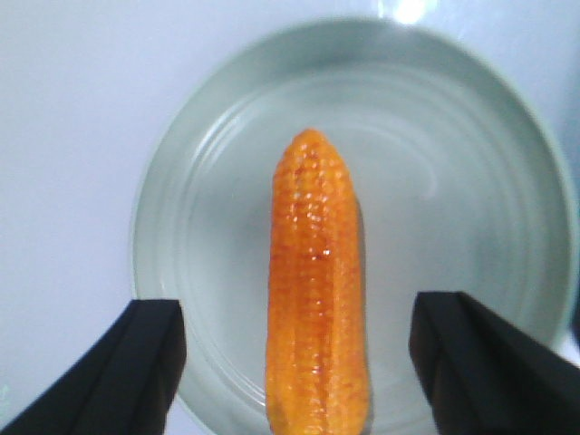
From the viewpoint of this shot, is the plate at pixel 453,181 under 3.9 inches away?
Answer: No
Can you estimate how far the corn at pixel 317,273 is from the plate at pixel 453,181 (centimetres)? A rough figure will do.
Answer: ~8 centimetres
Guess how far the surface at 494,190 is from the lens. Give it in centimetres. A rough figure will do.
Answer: ~19 centimetres
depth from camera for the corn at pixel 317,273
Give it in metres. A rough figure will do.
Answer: ~0.18 metres
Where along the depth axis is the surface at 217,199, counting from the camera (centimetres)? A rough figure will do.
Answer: ~24 centimetres
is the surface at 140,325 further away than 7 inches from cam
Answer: No
